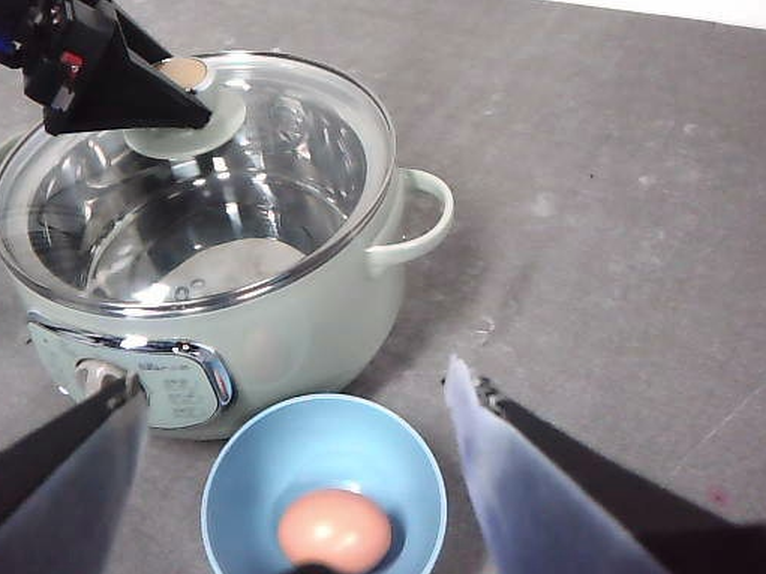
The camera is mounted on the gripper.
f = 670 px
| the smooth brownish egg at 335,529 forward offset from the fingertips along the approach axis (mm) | 154 |
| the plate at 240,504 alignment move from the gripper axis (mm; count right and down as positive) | (-32, 178) |
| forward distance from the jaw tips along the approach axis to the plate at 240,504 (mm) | 172 |
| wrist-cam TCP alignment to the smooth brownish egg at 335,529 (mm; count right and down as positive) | (17, 178) |
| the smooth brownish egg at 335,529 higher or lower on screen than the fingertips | lower |
